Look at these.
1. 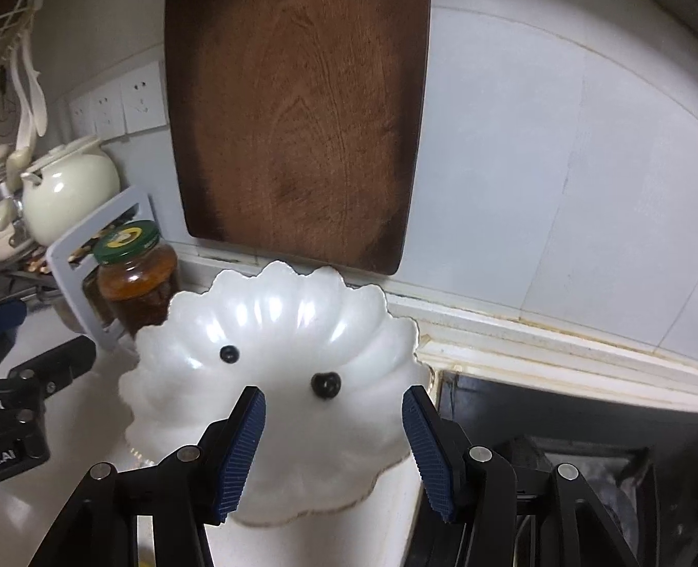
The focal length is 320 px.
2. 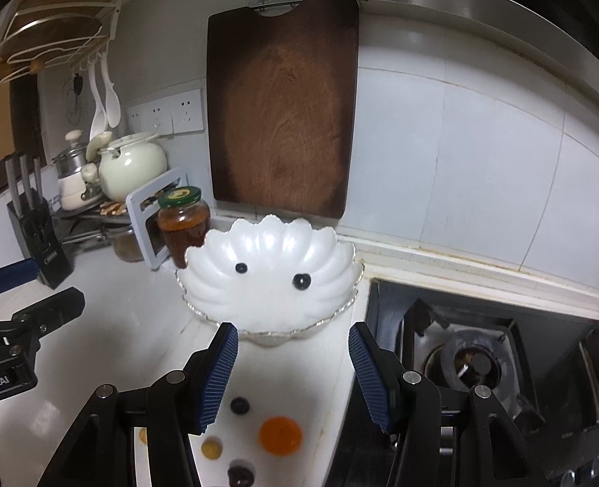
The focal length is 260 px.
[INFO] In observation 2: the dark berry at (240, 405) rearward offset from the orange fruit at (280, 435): 44 millimetres
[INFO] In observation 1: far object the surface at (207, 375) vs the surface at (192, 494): The surface at (207, 375)
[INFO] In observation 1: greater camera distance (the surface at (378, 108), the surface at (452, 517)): The surface at (378, 108)
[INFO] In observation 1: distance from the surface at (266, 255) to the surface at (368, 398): 217 millimetres
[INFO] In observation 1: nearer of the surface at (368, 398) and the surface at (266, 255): The surface at (368, 398)
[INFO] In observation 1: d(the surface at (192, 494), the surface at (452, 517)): 63 millimetres
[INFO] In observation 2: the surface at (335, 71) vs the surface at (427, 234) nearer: The surface at (335, 71)
